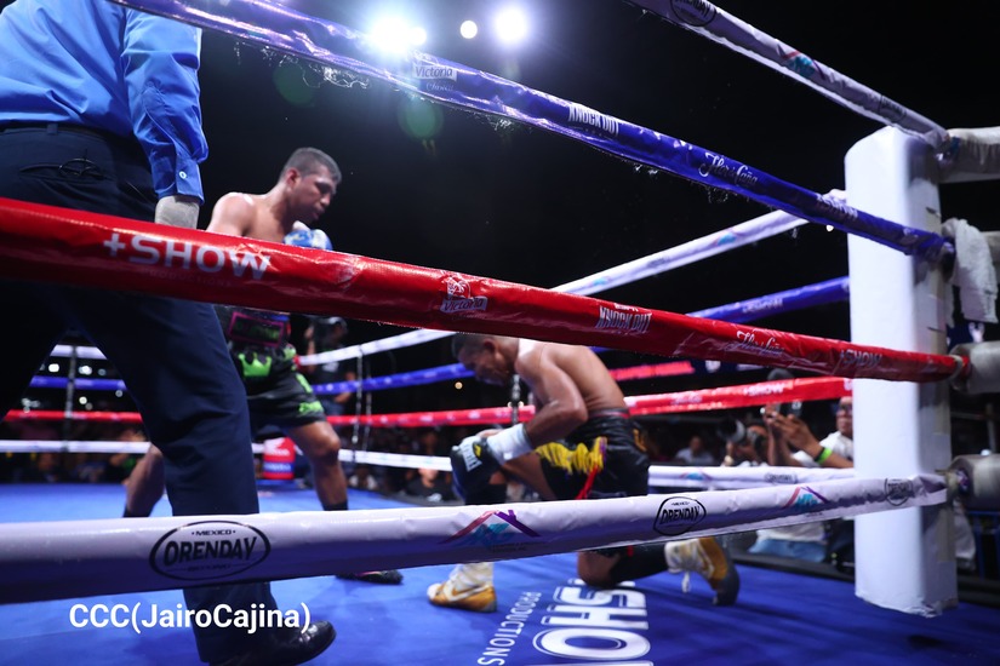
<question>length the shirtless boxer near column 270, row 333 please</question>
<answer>about 5.4 ft</answer>
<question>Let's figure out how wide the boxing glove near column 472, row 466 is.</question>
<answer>about 0.5 ft</answer>
